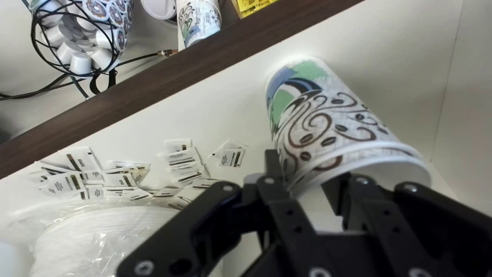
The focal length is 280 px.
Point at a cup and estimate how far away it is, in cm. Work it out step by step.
Location: (198, 14)
Edge pixels: (178, 24), (221, 20)
Apparent size = √((221 − 178)² + (24 − 20)²) = 43 px
Actual size ≈ 8.2 cm
Depth = focal length × actual size ÷ apparent size = 280 × 8.2 ÷ 43 = 53.4 cm
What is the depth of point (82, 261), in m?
0.279
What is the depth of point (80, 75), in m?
0.638
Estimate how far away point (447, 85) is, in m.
0.291
